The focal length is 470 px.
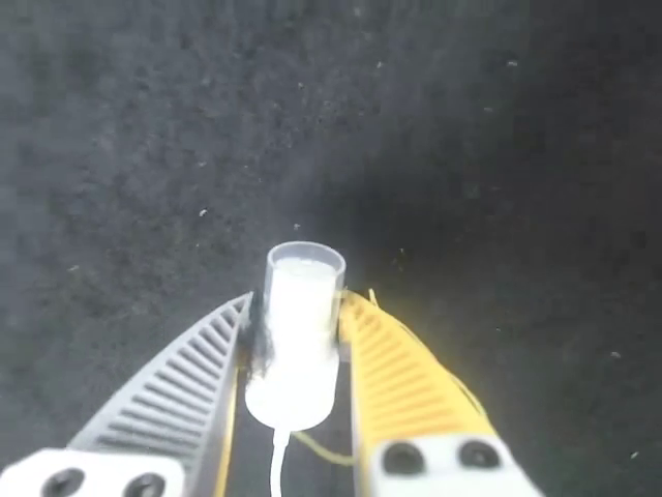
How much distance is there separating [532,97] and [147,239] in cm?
11.3

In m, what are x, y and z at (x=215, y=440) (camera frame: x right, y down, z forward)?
(-0.019, 0.037, 0.088)

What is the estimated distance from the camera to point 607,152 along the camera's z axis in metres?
0.129

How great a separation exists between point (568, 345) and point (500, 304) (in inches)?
1.23

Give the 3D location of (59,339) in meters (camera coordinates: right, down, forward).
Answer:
(-0.085, 0.032, 0.155)

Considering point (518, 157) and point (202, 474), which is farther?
point (518, 157)

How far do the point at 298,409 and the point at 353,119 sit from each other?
0.077 meters

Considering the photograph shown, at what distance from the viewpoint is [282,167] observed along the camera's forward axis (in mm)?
129

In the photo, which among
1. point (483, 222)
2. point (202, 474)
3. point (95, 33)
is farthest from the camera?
point (483, 222)

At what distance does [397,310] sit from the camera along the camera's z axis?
6.02 inches

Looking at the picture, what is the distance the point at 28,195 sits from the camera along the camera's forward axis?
0.132m

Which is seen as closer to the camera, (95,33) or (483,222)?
(95,33)

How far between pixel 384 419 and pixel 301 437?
0.347ft

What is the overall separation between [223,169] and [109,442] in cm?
7.4

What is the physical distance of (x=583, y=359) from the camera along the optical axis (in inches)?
6.46

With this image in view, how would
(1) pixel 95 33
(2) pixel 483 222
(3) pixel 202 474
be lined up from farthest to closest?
1. (2) pixel 483 222
2. (1) pixel 95 33
3. (3) pixel 202 474

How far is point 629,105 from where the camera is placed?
4.83 inches

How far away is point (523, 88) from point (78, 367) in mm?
162

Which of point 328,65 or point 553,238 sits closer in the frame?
point 328,65

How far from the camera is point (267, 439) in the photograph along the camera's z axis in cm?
18.0

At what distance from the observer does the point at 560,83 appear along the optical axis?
11.9 centimetres

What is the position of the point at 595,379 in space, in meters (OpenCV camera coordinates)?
(0.098, 0.049, 0.168)

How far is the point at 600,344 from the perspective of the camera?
16.1cm
